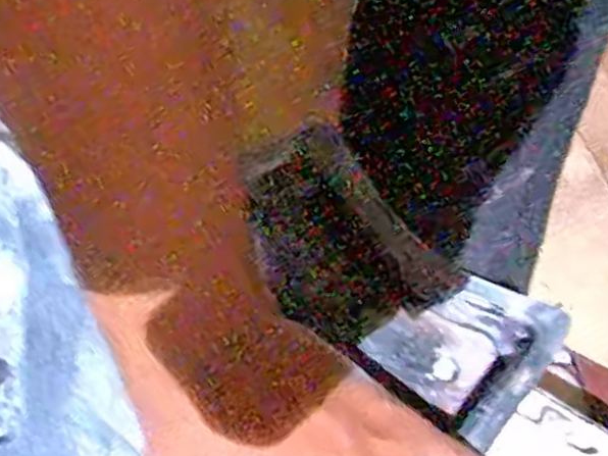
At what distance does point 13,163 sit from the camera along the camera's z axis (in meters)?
0.360

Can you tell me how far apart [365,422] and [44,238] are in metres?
0.157

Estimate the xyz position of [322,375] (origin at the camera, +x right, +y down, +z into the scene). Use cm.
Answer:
(0.7, 5.4, 29.4)

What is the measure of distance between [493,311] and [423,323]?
42mm

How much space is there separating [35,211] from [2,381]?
0.234 feet

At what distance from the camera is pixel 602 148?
83.9 centimetres

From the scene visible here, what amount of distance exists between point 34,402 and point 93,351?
28 millimetres

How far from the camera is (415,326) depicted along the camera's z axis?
0.363 m

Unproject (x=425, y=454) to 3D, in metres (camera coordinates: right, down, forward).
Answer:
(0.044, 0.082, 0.288)

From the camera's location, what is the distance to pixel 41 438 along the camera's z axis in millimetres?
318

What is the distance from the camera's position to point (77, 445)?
0.316 meters

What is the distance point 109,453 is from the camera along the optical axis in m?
0.315

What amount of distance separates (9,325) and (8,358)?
14 millimetres

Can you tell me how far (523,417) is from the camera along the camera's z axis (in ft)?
1.149

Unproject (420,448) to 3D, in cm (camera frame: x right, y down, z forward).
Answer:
(4.2, 8.0, 28.8)

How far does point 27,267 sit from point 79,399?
0.060 m

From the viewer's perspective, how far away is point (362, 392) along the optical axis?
29.5cm

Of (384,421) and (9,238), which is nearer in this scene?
(384,421)

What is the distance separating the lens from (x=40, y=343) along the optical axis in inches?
13.06
